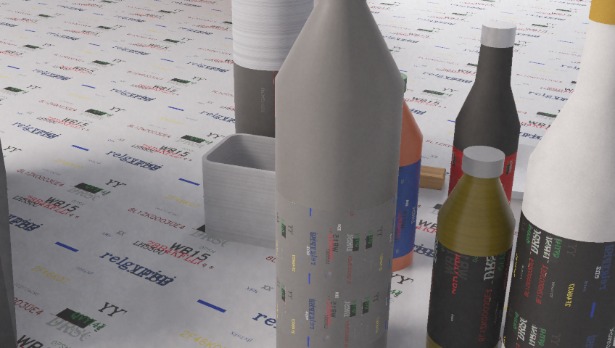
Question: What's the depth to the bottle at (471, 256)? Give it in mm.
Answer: around 560 mm

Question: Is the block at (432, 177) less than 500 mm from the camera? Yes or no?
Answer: no

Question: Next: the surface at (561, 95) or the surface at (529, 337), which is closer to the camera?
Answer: the surface at (529, 337)

